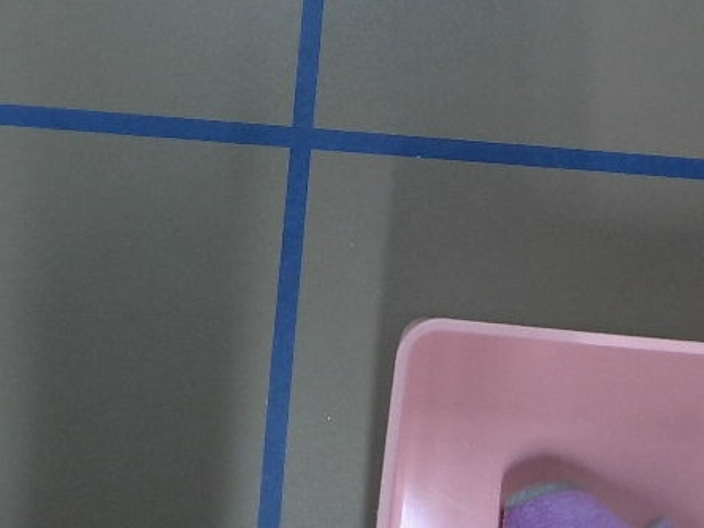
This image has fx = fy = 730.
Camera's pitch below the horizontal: 88°
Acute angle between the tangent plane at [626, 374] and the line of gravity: 89°
